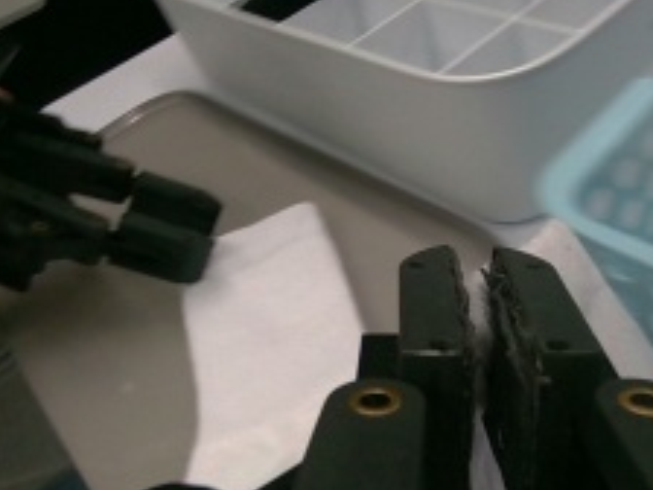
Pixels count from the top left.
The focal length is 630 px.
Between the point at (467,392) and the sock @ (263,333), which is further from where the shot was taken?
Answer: sock @ (263,333)
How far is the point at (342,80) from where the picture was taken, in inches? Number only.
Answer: 11.0
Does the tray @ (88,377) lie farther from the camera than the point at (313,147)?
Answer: no
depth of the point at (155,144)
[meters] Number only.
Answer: 0.414
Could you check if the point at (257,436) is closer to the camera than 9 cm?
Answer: no
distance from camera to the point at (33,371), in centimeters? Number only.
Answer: 29.9
